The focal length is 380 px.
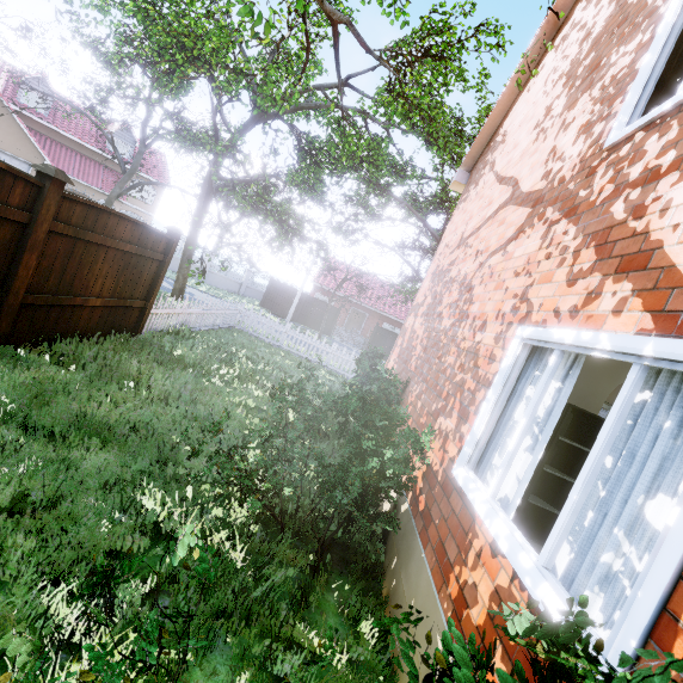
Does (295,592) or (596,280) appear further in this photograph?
(295,592)

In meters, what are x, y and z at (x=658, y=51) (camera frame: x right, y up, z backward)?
(2.52, 2.30, -2.96)

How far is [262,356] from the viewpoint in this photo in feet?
38.0

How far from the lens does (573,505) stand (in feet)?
6.36

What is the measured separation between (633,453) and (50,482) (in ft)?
13.0

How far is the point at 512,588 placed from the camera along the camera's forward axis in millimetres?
2090

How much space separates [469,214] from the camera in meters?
7.42

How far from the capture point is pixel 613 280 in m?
2.34

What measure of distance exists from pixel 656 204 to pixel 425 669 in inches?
129

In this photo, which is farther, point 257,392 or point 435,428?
point 257,392

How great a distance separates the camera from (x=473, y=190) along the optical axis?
8115mm

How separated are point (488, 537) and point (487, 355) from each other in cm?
175

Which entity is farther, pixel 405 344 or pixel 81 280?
pixel 405 344

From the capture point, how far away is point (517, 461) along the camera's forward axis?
278 centimetres

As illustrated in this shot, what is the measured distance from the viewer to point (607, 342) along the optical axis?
6.95ft

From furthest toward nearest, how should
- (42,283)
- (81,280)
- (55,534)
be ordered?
(81,280)
(42,283)
(55,534)

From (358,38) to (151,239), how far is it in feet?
20.4

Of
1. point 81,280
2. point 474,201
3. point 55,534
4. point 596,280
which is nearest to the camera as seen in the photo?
point 596,280

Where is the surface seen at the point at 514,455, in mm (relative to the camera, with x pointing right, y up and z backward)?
(1212, -798, -2675)

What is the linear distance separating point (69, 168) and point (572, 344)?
1494 inches

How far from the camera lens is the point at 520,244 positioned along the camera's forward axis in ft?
13.6

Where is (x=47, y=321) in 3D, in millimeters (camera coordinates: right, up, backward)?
(-4271, 289, -5605)

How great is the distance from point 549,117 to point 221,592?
6456 millimetres
